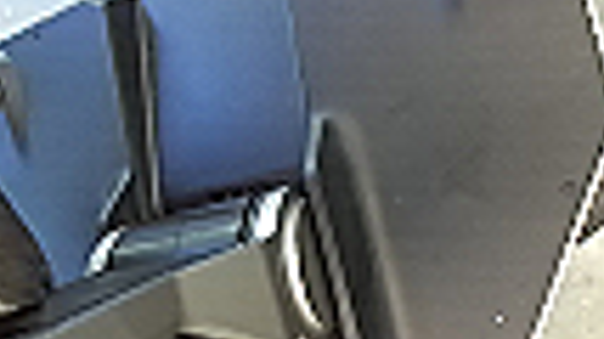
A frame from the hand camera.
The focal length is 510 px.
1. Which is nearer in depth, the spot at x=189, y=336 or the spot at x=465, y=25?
the spot at x=189, y=336
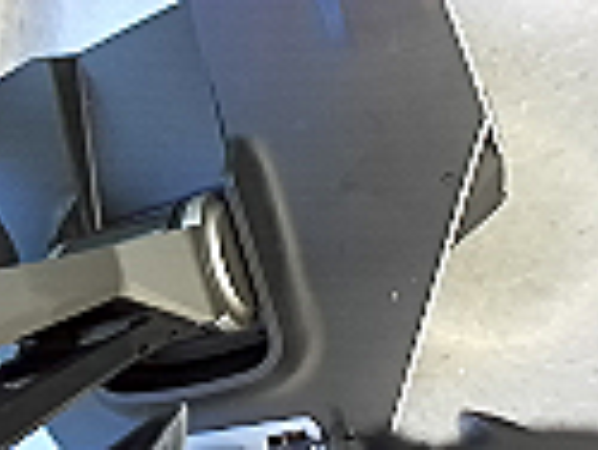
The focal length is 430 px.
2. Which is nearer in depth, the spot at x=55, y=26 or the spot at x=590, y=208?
the spot at x=590, y=208
